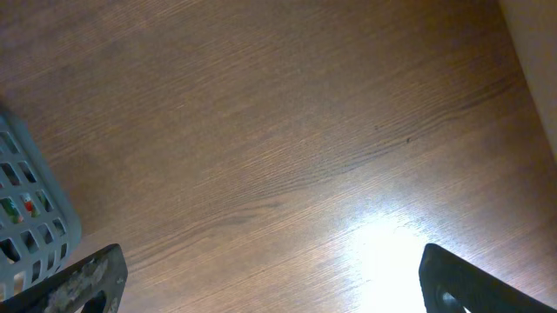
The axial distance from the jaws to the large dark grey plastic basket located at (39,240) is 14 centimetres.
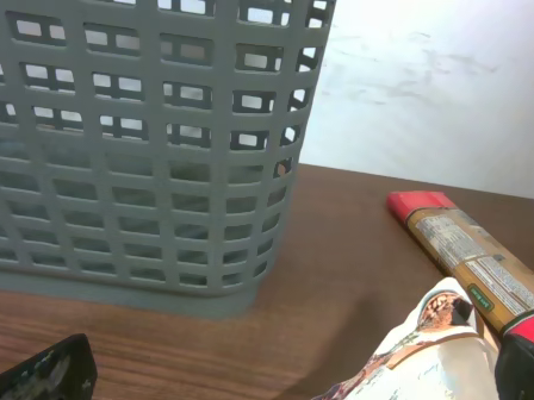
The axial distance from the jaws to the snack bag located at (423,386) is 9 centimetres.
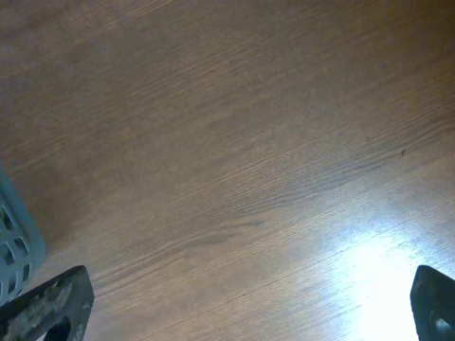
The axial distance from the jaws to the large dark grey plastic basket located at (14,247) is 17 centimetres.
